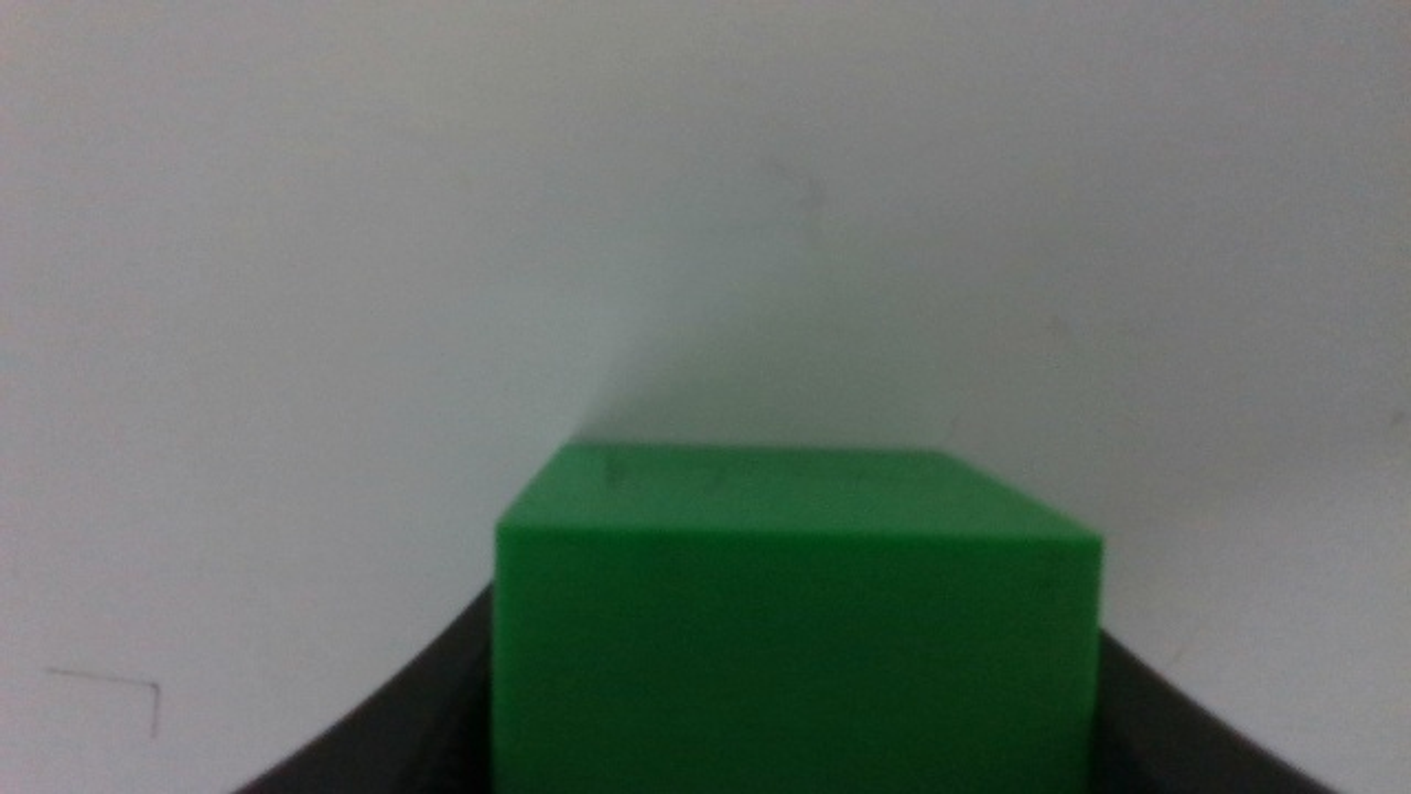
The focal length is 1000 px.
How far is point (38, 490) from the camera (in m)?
0.12
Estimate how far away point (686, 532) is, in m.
0.09
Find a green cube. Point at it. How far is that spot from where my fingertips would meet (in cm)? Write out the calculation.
Where the fingertips would meet: at (761, 660), depth ≈ 11.9 cm
Green cube: at (796, 618), depth ≈ 8.6 cm
Forward = object depth - fingertip depth = 8.6 - 11.9 = -3.3 cm
Right of the fingertips ≈ 0.1 cm
Down from the fingertips ≈ -1.2 cm
Straight-line distance = √(forward² + right² + down²) = √((-3.3)² + 0.1² + (-1.2)²) = 3.5 cm
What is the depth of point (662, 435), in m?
0.13
